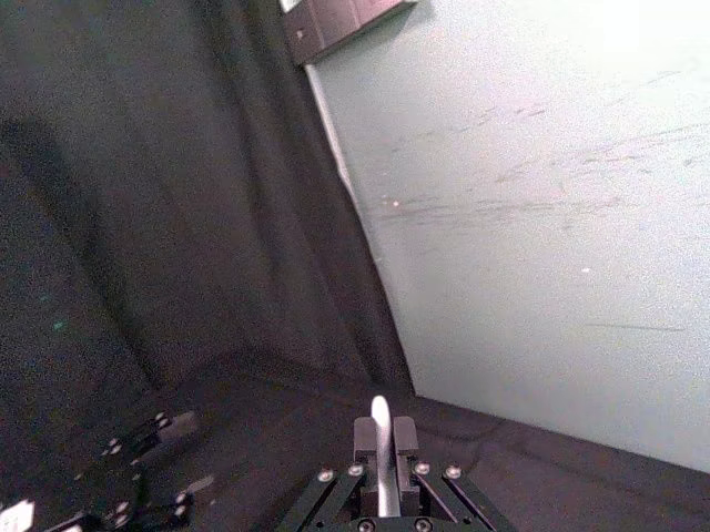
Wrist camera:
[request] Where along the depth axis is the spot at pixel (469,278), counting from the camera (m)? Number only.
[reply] 0.786
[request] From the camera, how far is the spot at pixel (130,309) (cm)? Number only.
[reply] 76.9
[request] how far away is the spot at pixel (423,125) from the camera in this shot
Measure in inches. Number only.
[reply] 28.4
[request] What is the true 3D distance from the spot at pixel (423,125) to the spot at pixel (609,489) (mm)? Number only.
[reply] 567
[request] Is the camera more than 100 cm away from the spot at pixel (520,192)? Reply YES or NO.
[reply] NO
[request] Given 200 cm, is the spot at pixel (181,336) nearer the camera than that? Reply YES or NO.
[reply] YES
